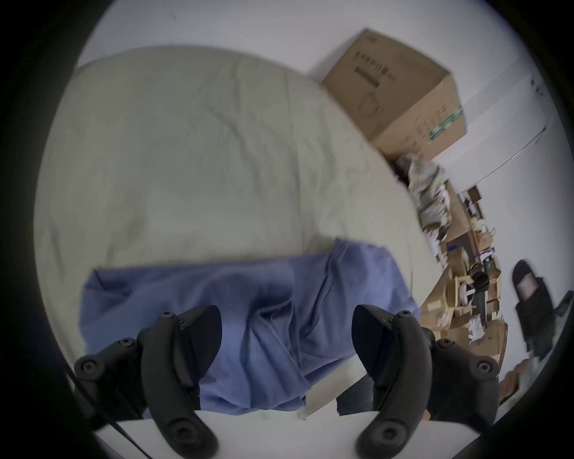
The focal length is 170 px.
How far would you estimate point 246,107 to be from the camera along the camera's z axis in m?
0.280

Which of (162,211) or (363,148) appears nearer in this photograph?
(162,211)

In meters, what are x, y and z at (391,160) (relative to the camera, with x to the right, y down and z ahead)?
(0.506, -0.338, 0.680)

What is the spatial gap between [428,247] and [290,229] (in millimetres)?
630

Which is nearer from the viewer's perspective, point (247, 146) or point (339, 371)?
point (339, 371)

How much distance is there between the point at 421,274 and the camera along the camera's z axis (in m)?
0.401

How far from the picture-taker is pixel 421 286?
378 millimetres

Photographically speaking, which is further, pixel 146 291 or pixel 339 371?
pixel 339 371

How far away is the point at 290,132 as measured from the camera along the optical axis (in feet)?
1.016

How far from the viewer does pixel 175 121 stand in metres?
0.189

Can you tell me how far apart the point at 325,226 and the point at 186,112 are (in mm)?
301

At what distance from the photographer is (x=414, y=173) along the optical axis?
0.584m

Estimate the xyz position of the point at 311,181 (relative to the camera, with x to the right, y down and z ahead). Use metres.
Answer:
(0.040, -0.081, 0.274)

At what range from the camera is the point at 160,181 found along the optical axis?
154mm

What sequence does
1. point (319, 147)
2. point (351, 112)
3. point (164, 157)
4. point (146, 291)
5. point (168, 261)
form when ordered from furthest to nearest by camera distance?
point (351, 112), point (319, 147), point (164, 157), point (168, 261), point (146, 291)

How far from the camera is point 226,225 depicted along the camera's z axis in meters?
0.178

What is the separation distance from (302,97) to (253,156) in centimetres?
40.4

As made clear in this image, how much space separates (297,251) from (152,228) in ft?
0.556

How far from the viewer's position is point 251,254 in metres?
0.180

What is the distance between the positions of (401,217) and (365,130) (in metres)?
0.413

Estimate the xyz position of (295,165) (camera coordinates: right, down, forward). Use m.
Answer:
(0.014, -0.110, 0.272)

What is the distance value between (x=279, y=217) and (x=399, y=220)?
401mm

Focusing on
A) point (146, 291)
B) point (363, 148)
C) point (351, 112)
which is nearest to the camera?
point (146, 291)
